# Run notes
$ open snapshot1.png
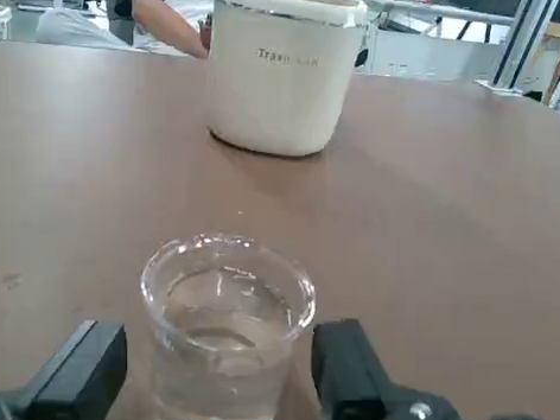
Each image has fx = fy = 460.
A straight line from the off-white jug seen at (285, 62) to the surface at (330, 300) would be 19.5 cm long.
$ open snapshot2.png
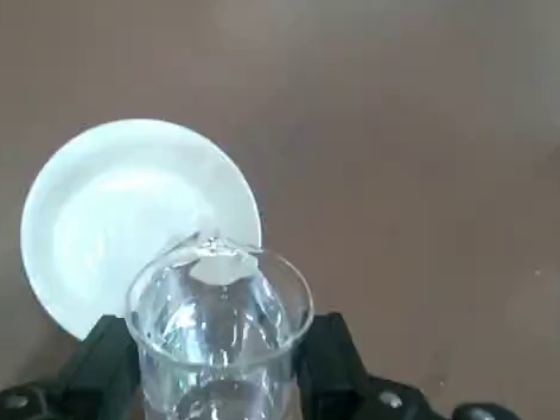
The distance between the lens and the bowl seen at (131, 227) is 23.8 cm.
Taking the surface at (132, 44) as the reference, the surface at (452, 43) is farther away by 14.5 cm.
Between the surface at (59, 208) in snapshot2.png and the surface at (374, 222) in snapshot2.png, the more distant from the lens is the surface at (374, 222) in snapshot2.png.
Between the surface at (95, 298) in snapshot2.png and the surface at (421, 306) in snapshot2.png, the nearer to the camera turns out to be the surface at (95, 298) in snapshot2.png.
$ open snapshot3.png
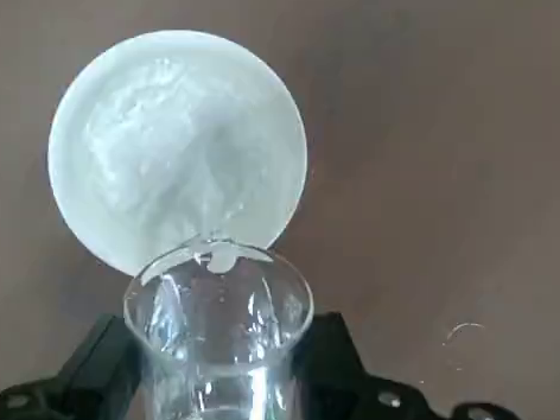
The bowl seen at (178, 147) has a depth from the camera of 22.4 cm.
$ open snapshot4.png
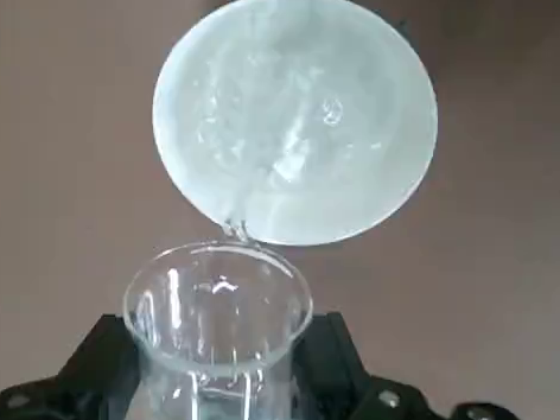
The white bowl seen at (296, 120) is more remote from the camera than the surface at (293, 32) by 3.0 cm.
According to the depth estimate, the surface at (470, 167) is 24.3 cm from the camera.
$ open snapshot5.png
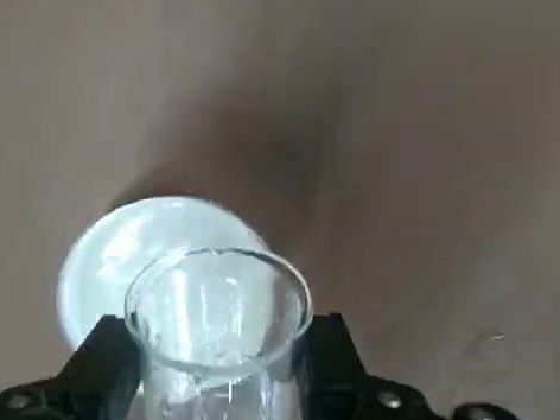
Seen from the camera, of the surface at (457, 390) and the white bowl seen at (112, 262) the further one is the surface at (457, 390).
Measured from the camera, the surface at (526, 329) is 34.7 cm away.
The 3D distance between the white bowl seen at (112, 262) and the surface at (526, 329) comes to 29.3 cm.
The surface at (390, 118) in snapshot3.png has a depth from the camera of 27.9 cm.
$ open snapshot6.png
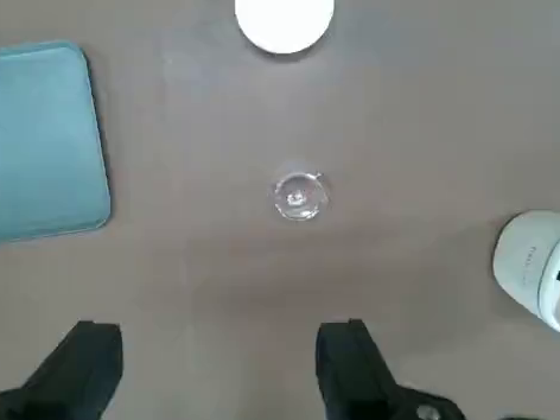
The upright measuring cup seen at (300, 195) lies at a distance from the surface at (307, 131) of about 8.7 cm.
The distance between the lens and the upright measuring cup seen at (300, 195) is 62.7 cm.
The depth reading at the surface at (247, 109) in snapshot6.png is 60.2 cm.
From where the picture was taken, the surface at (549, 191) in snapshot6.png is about 64.6 cm away.
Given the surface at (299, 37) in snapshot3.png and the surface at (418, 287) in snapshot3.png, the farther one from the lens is the surface at (418, 287) in snapshot3.png.
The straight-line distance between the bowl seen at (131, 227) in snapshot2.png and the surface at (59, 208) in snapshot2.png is 3.7 cm.
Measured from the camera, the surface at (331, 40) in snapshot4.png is 17.5 cm away.
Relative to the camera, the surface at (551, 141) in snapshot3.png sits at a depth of 31.1 cm.
